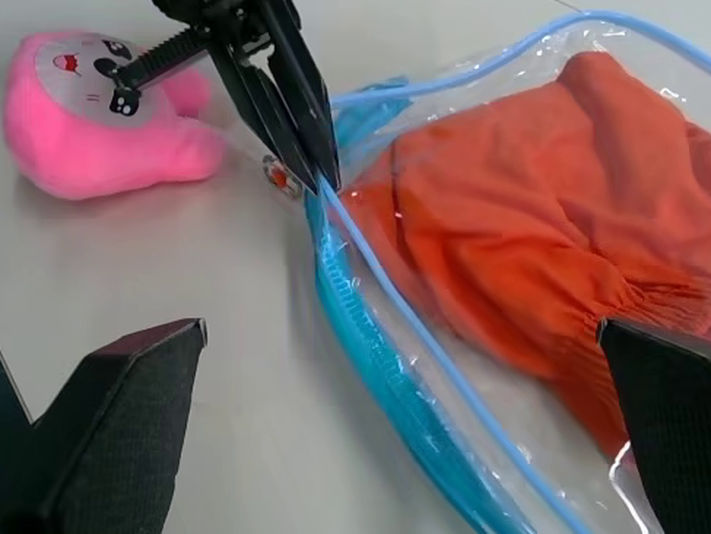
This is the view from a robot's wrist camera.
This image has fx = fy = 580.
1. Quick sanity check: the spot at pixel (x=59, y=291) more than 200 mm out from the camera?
yes
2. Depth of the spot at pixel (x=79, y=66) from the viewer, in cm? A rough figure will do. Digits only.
24
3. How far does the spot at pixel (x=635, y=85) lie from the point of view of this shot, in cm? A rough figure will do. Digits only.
26
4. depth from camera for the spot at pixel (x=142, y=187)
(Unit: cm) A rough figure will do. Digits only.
29
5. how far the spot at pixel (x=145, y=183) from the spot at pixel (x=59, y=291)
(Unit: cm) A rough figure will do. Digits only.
6
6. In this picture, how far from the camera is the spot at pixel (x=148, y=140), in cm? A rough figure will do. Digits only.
25
